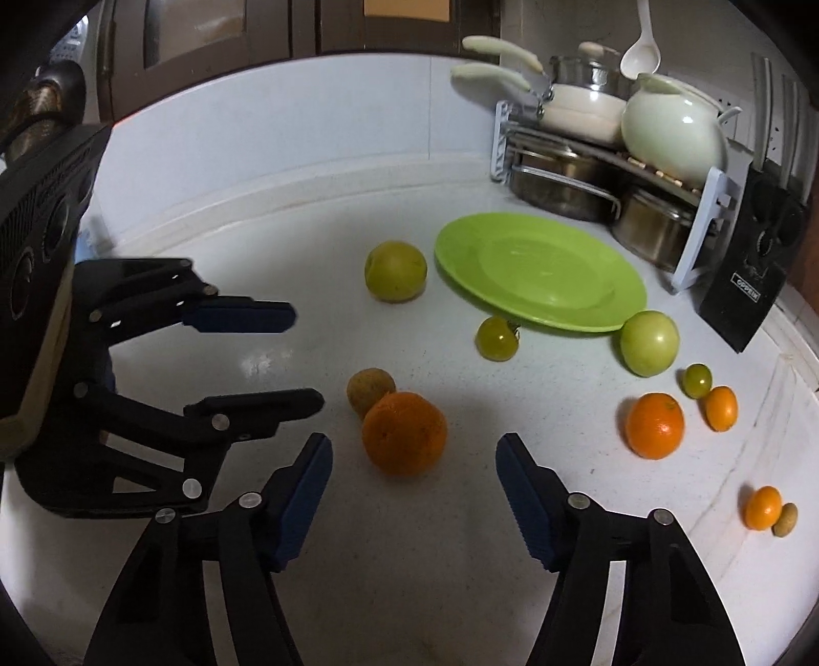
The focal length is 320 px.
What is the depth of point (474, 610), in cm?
10.4
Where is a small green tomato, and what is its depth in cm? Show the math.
Pixel: (497, 339)
Edges: (477, 331), (517, 349)
Size in the image = √((517 - 477)² + (349 - 331)²) = 44 px
True size ≈ 2.9 cm
Distance = focal length · true size / size in the image = 320 · 2.9 / 44 = 21.1 cm
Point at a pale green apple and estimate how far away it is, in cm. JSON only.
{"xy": [650, 342], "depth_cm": 17.5}
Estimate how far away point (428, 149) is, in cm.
46.8
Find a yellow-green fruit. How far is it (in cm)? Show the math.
Pixel: (395, 271)
Edges: (364, 272), (427, 272)
Size in the image = 427 - 364 = 63 px
True size ≈ 4.9 cm
Distance = focal length · true size / size in the image = 320 · 4.9 / 63 = 24.9 cm
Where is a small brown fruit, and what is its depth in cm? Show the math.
Pixel: (368, 391)
Edges: (350, 405), (386, 372)
Size in the image = √((386 - 350)² + (405 - 372)²) = 49 px
True size ≈ 2.7 cm
Distance = focal length · true size / size in the image = 320 · 2.7 / 49 = 17.6 cm
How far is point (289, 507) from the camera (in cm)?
7.1
